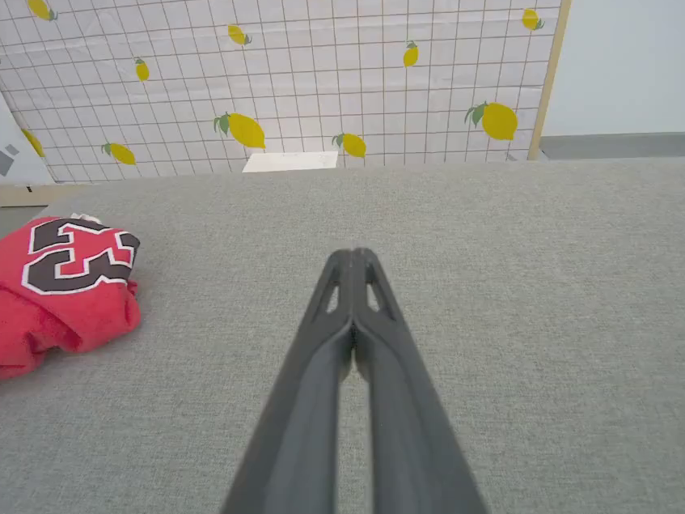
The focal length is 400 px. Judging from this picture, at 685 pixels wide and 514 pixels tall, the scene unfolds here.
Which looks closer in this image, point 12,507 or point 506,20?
point 12,507

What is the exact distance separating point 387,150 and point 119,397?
2.640 feet

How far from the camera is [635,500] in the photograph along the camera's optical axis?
178mm

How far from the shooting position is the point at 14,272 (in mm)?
239

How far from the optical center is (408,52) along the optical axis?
778 mm

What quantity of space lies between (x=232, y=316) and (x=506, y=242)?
0.212 metres

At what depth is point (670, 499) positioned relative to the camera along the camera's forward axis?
0.581 ft

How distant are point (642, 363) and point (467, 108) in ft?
2.440

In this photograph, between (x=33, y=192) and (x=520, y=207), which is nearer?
(x=520, y=207)

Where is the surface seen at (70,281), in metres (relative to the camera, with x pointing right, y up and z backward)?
(-0.170, -0.015, -0.243)

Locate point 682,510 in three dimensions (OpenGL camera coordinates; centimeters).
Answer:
(15.1, -11.3, -17.4)

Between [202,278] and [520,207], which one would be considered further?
[520,207]

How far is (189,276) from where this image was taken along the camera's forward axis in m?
0.304

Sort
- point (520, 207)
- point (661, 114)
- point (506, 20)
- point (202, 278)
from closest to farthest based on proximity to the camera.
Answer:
point (202, 278) → point (520, 207) → point (506, 20) → point (661, 114)

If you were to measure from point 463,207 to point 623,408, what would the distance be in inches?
7.56

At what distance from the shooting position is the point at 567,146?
3.563 feet

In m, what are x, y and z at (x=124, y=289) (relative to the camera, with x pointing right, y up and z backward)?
(-0.141, -0.021, -0.252)

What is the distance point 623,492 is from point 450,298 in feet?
0.427

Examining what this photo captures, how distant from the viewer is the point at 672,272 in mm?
273

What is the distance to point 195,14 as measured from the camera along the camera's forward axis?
0.747 metres

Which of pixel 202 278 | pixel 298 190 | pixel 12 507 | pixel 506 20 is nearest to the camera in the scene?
pixel 12 507

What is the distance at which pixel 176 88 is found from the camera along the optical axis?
2.782 feet

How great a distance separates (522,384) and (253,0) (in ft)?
2.646
